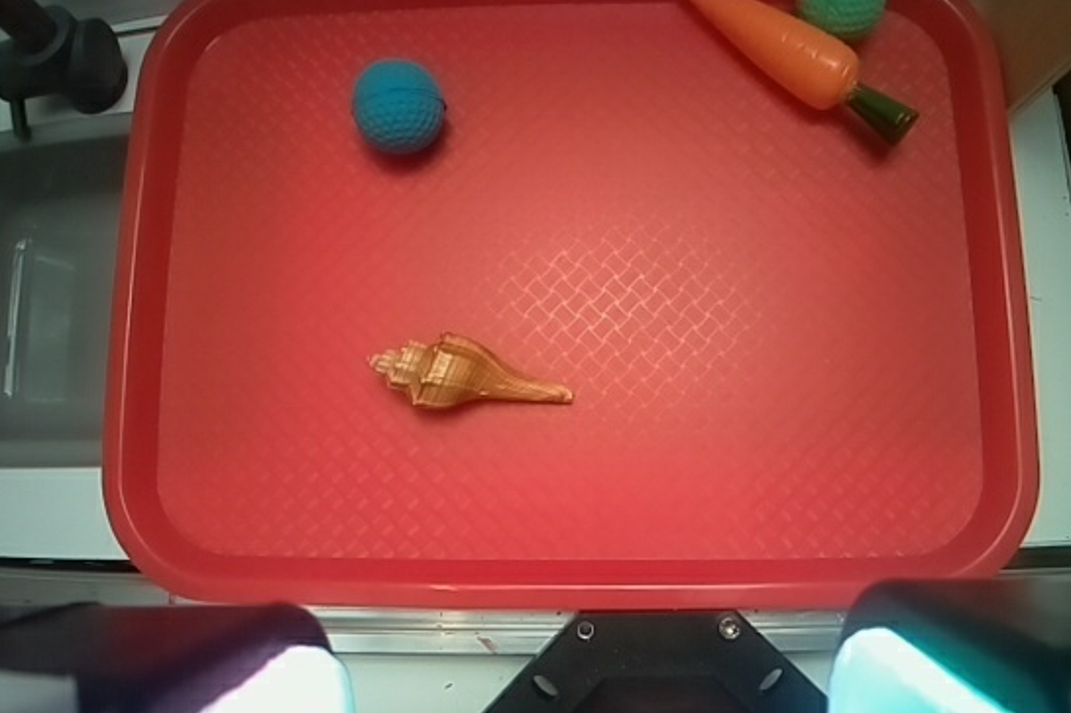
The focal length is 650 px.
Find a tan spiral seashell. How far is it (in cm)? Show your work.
Position in the image: (460, 376)
Endpoints: (469, 341), (472, 402)
Span in pixels = sqrt((472 - 469)^2 + (402 - 341)^2) = 61 px
Actual span ≈ 2.6 cm
Distance from the camera = focal length * actual span / span in pixels = 650 * 2.6 / 61 = 27.7 cm
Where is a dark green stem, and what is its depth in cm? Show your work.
Position in the image: (881, 114)
Endpoints: (855, 88), (907, 130)
Span in pixels = sqrt((907 - 855)^2 + (130 - 88)^2) = 67 px
Actual span ≈ 3.0 cm
Distance from the camera = focal length * actual span / span in pixels = 650 * 3.0 / 67 = 29.1 cm
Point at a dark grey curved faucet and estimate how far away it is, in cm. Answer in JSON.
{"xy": [42, 54], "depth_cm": 27.0}
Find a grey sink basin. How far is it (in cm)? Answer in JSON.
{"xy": [30, 301], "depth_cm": 30.9}
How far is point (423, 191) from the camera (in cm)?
30.2
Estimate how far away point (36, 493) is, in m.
0.300
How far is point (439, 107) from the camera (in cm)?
29.2
